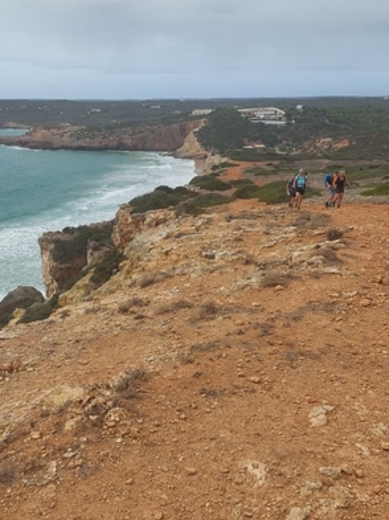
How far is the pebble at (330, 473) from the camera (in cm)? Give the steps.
Edge pixels: (318, 471), (342, 473)
Actual size ≈ 24.7 cm
Apparent size = √((342 - 318)² + (473 - 471)²) = 24 px
Focal length ≈ 480 px
Depth = focal length × actual size / apparent size = 480 × 24.7 / 24 = 494.0 cm
